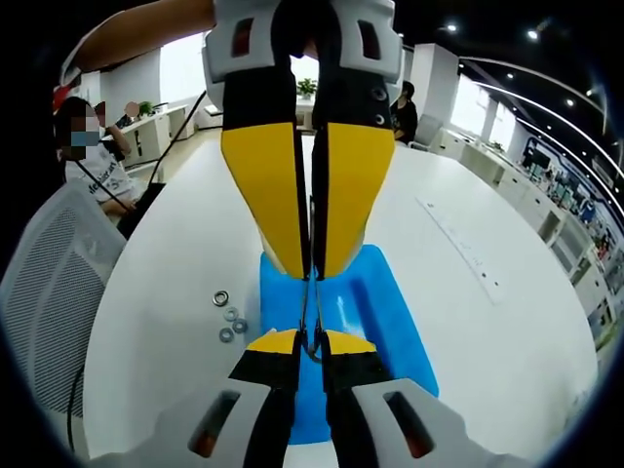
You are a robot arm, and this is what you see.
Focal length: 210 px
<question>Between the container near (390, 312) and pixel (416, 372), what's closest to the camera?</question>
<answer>Pixel (416, 372)</answer>
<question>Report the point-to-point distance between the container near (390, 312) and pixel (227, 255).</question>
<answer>20 cm</answer>
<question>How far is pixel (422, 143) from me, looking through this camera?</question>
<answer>185 cm</answer>
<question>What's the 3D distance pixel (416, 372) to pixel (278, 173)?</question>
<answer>17 cm</answer>
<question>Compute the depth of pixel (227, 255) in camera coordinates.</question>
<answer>25 cm</answer>
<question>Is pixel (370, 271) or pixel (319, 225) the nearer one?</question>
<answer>Pixel (319, 225)</answer>
